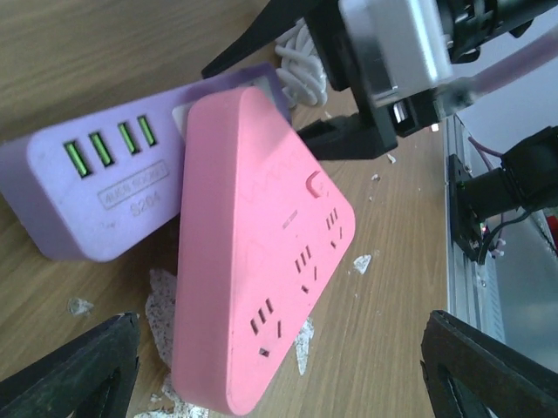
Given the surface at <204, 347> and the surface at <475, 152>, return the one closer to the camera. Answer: The surface at <204, 347>.
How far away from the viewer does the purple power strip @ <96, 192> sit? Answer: 117 millimetres.
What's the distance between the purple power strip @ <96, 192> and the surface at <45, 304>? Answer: 49 millimetres.
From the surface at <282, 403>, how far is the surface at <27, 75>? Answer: 202 millimetres.
